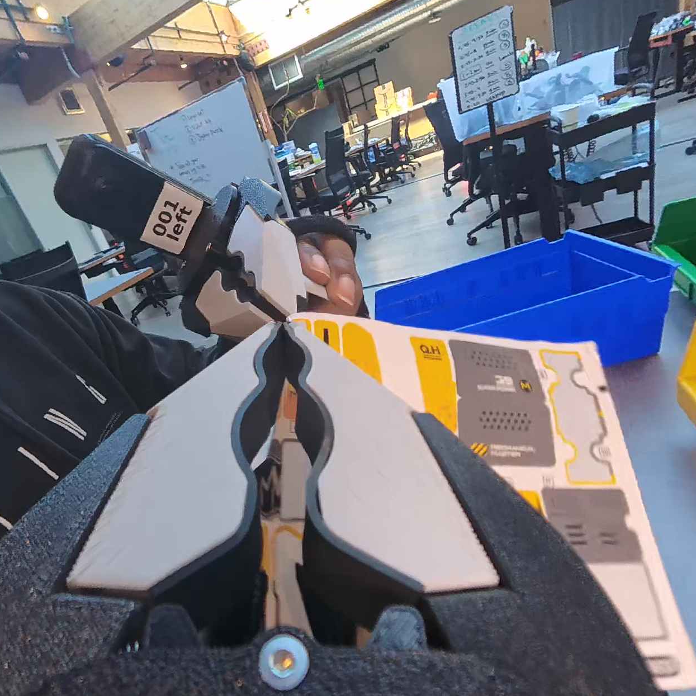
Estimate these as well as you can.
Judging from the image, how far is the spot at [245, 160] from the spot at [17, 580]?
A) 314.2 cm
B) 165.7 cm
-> A)
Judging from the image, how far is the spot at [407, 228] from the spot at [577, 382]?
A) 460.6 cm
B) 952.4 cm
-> A)
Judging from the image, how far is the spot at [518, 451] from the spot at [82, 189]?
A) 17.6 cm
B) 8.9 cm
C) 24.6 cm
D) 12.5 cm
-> C)
